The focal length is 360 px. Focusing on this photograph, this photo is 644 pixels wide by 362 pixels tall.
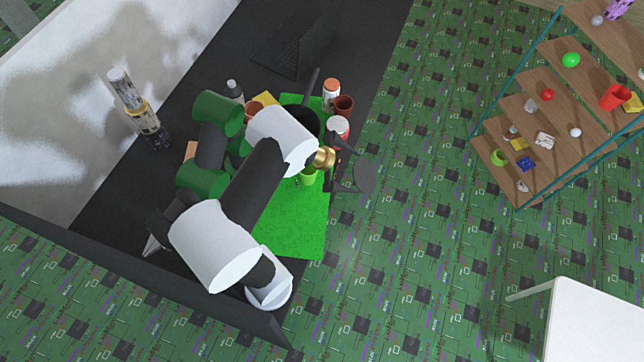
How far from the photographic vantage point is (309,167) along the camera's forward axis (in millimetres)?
1268

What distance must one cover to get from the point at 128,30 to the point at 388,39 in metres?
1.06

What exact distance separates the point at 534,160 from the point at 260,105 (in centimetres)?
167.9

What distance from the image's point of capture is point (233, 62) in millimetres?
1541

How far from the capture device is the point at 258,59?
153.8 cm

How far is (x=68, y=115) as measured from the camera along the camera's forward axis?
3.397 ft

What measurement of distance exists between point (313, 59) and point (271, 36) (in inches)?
9.25

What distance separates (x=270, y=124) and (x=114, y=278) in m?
1.68

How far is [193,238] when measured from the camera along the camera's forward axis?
22.79 inches

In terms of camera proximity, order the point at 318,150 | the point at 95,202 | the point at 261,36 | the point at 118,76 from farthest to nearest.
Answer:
1. the point at 261,36
2. the point at 95,202
3. the point at 118,76
4. the point at 318,150

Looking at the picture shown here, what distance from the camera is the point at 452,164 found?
2.34m

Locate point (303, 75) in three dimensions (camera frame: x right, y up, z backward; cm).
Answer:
(-7.7, 44.8, -152.4)

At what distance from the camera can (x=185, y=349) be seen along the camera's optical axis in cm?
178.1

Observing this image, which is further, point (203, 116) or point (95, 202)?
point (95, 202)

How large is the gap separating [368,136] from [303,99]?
1.17 meters

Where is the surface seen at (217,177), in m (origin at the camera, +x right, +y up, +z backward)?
(-0.271, 0.008, -0.935)

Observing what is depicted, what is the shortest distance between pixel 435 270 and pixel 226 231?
168.1cm

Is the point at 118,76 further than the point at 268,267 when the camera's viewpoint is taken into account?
Yes

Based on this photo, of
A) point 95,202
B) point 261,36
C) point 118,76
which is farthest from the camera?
point 261,36

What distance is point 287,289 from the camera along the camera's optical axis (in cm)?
107.8

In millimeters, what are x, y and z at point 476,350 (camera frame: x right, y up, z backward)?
(785, -858, -1830)

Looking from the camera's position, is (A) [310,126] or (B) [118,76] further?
(A) [310,126]

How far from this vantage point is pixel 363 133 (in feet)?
7.96
